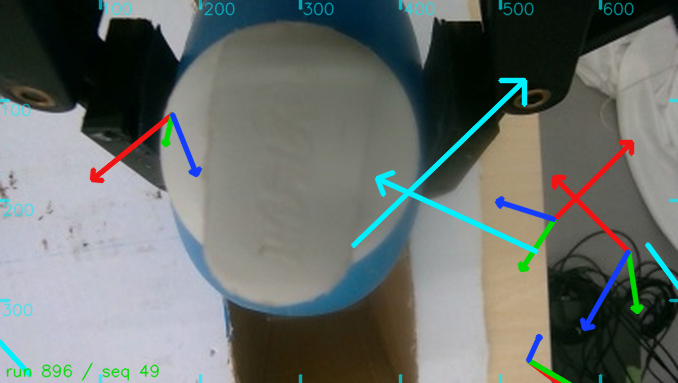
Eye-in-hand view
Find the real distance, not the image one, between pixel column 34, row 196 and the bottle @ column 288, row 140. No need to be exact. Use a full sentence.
Taking depth into account, pixel column 34, row 196 and the bottle @ column 288, row 140 are 36 cm apart.

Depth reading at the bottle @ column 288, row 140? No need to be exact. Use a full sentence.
The bottle @ column 288, row 140 has a depth from the camera of 7 cm.

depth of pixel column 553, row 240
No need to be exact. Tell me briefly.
Pixel column 553, row 240 is at a depth of 117 cm.

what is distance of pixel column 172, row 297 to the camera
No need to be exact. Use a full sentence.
The distance from the camera to pixel column 172, row 297 is 35 cm.

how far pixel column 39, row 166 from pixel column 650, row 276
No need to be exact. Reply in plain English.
Straight-line distance, pixel column 39, row 166 to pixel column 650, row 276: 159 cm.

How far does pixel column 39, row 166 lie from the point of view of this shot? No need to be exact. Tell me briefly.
The depth of pixel column 39, row 166 is 33 cm.

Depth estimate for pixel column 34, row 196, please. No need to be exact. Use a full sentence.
Measured from the camera, pixel column 34, row 196 is 33 cm away.

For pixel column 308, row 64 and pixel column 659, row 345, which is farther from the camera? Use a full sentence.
Comparing pixel column 659, row 345 and pixel column 308, row 64, the more distant object is pixel column 659, row 345.

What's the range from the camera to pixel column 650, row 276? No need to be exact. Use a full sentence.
Pixel column 650, row 276 has a depth from the camera of 123 cm.

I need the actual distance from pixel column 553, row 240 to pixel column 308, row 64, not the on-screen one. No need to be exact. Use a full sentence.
The distance from pixel column 553, row 240 to pixel column 308, row 64 is 130 cm.

